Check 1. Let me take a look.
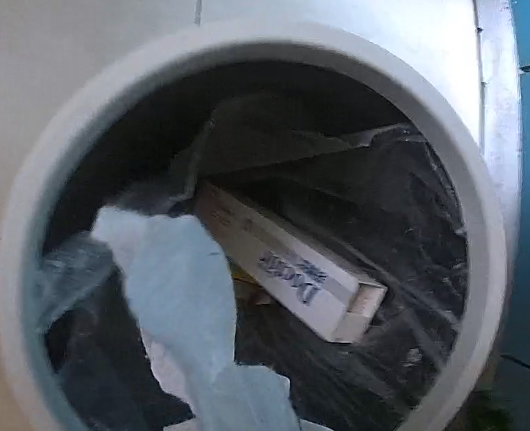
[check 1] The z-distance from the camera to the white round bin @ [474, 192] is 8.2 inches.
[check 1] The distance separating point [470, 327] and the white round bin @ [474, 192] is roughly 3.1 inches.
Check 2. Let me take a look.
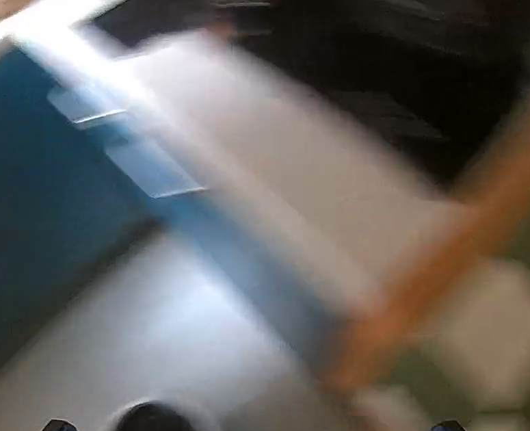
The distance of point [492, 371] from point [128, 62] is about 17.2 inches.
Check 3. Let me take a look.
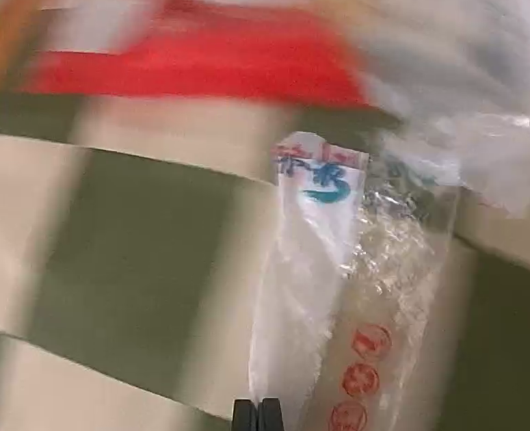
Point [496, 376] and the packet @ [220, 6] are 8.1 inches apart.
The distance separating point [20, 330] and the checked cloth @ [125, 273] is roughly 2.1 inches.
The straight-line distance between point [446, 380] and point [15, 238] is 7.4 inches.
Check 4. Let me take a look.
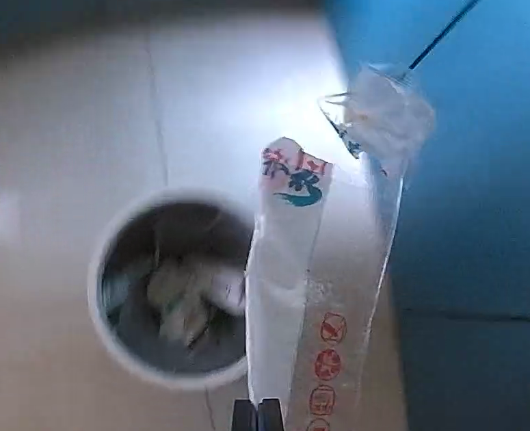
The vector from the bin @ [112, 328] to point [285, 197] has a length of 15.7 inches.
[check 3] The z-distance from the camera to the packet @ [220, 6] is 7.4 inches.
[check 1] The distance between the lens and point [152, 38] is 15.6 inches.
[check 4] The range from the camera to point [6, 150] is 28.5 inches.
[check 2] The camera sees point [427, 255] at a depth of 10.1 inches.
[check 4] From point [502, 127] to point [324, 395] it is 13.9 inches.
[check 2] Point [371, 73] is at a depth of 14.0 inches.
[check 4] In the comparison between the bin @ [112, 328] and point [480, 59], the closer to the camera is point [480, 59].
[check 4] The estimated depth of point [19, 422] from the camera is 24.5 inches.
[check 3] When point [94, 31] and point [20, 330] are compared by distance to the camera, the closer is point [20, 330].
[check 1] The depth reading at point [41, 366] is 5.4 inches.
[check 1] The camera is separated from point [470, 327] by 8.5 inches.
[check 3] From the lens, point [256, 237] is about 6.1 inches away.
